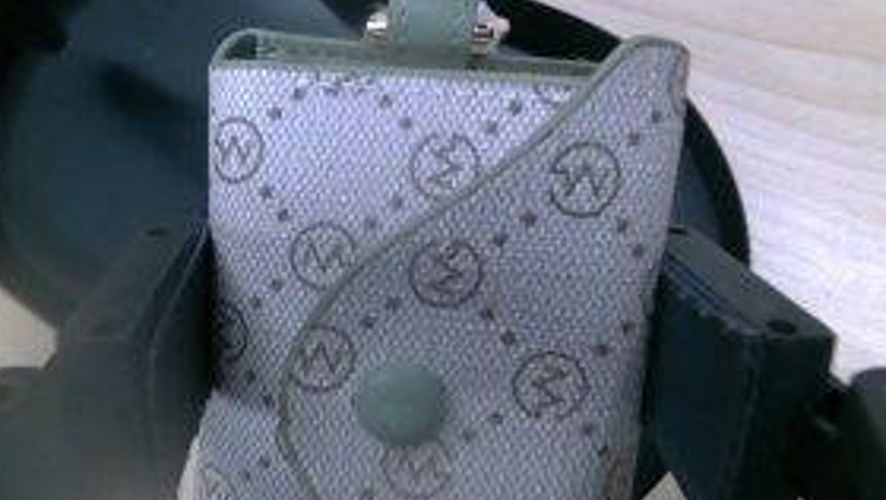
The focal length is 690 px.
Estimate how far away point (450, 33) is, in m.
0.09
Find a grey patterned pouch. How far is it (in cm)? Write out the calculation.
Location: (444, 178)
Edges: (216, 289), (646, 309)
Span in pixels = √((646 - 216)² + (309 - 289)²) = 430 px
True span ≈ 5.2 cm
Distance = focal length × true span / span in pixels = 690 × 5.2 / 430 = 8.3 cm
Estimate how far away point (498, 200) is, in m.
0.08
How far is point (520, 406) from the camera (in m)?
0.08
